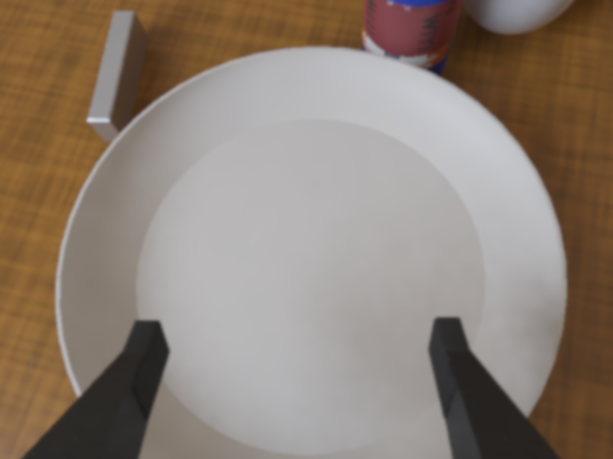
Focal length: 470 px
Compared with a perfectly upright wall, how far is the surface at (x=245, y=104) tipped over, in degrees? 56
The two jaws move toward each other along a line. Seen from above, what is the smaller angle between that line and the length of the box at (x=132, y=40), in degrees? 86
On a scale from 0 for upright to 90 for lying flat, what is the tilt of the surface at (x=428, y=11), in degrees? 0
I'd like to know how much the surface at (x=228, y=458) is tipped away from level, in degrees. 31
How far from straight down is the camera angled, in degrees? 23
